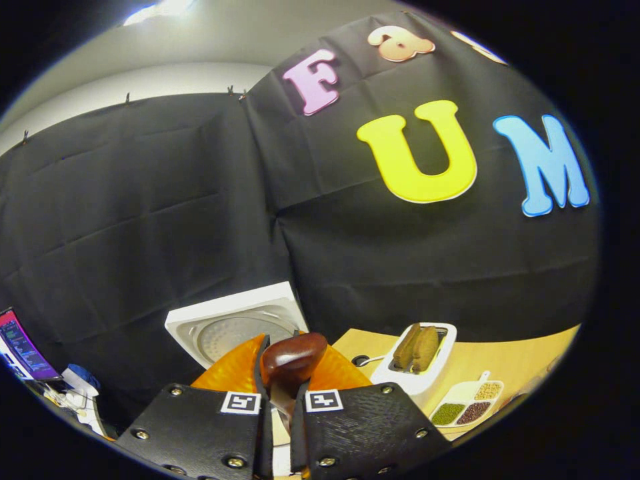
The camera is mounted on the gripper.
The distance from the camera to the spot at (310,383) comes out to 0.076 meters.
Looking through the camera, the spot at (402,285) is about 0.658 meters away.
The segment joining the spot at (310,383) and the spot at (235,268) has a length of 0.903 meters.
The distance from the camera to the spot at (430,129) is 0.487 meters.
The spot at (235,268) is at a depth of 0.896 meters.
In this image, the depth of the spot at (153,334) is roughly 0.649 meters.
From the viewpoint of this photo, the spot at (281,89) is 0.734 meters away.
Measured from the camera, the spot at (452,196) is 0.510 meters away.
